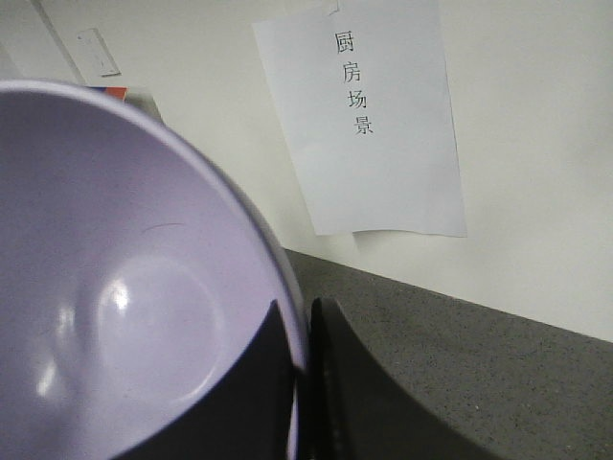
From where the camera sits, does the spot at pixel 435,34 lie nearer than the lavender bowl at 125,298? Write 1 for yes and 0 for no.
0
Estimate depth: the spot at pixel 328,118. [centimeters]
59.6 cm
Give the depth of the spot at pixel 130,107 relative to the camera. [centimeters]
11.3 cm
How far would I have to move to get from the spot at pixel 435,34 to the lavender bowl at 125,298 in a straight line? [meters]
0.406 m
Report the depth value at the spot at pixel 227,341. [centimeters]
14.8 cm
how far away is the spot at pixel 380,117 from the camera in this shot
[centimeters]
56.8 cm
